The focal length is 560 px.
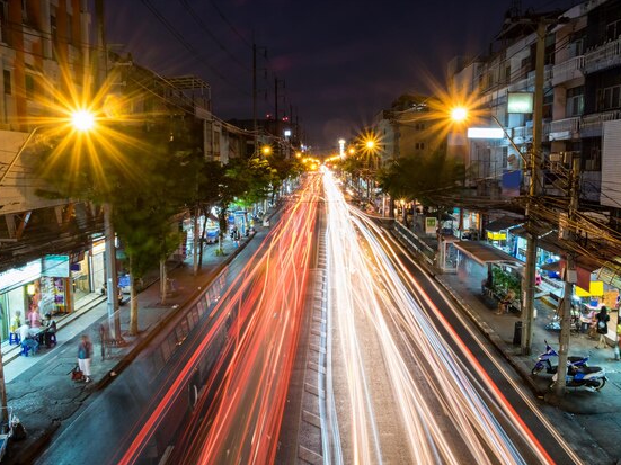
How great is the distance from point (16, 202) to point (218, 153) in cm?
3367

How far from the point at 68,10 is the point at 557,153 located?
73.9 feet

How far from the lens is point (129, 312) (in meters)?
22.8

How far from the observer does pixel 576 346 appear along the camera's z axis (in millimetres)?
18326

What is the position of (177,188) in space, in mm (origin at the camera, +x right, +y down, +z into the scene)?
(-4952, -1638, 21055)

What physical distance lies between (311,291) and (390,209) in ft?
121

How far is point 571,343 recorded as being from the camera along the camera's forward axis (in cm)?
1856

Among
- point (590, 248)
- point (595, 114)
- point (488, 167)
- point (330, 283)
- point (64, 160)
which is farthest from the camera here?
point (488, 167)

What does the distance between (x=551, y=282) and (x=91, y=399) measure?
1778cm

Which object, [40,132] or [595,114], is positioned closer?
[40,132]

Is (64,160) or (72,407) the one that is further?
(64,160)

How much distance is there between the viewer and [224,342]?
18.1 meters

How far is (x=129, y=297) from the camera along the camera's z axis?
2521 cm

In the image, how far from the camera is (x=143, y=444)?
1156cm

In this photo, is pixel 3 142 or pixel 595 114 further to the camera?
pixel 595 114

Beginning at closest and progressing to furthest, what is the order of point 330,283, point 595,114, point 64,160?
point 64,160, point 595,114, point 330,283

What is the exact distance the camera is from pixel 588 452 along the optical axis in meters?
11.5

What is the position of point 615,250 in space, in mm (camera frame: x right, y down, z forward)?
(7671, 453, 14004)

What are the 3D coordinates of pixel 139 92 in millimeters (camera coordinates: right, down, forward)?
(-9522, -7773, 31457)

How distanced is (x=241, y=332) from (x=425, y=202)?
22.4 m

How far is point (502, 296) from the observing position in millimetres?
23866

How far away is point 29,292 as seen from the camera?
20.3 meters

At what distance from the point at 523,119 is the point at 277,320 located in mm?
22304
